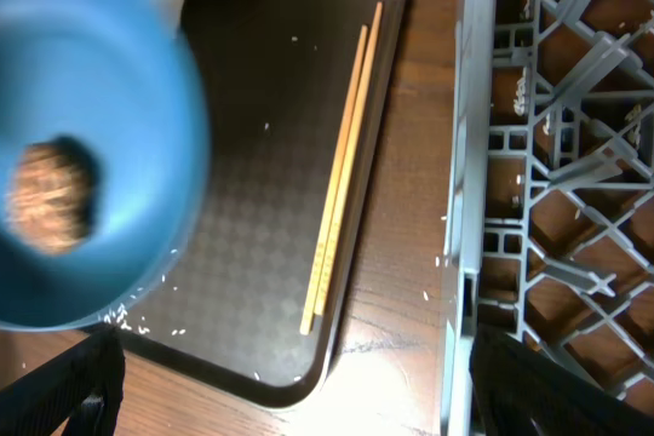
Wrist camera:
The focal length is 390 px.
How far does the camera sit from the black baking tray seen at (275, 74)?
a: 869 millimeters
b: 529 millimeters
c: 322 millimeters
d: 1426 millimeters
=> c
